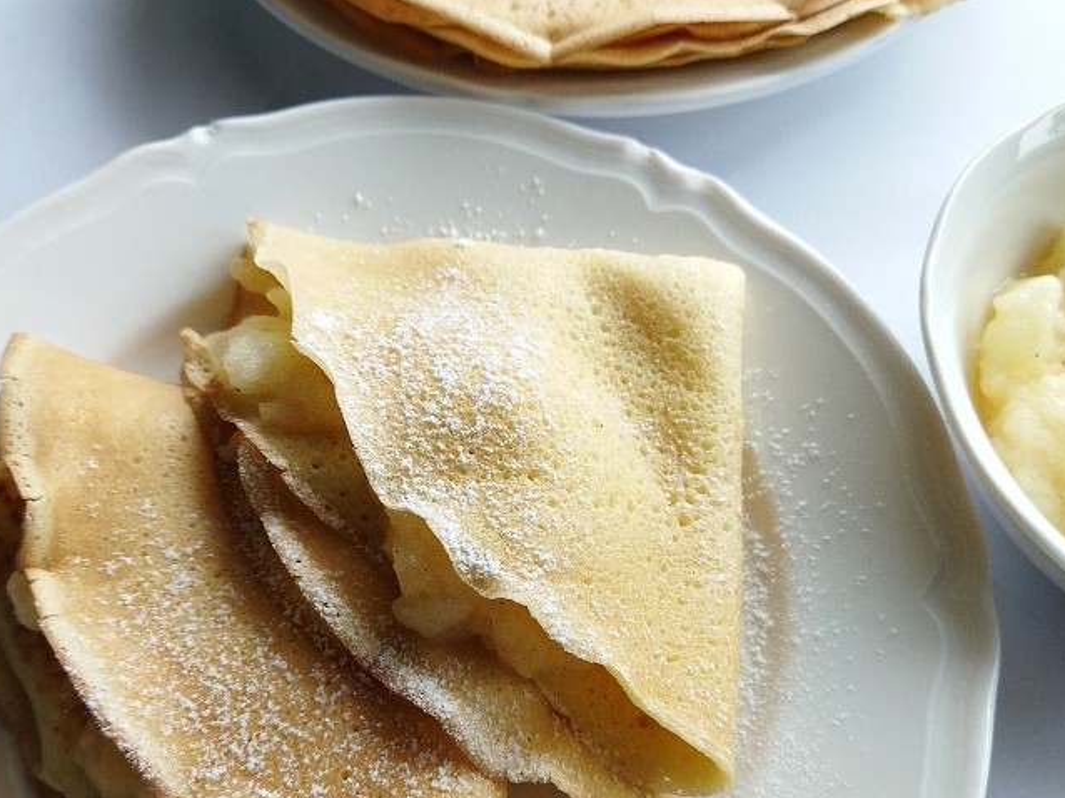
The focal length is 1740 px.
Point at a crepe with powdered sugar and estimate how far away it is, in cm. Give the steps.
Pixel: (521, 463)
Edges: (256, 222), (736, 668)
Size in pixels = √((736 − 256)² + (668 − 222)²) = 655 px
Physical size ≈ 14.0 cm
Depth = focal length × physical size ÷ size in pixels = 1740 × 14.0 ÷ 655 = 37.2 cm
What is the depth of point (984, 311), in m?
0.409
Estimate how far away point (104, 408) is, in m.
0.379
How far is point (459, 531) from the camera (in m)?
0.353
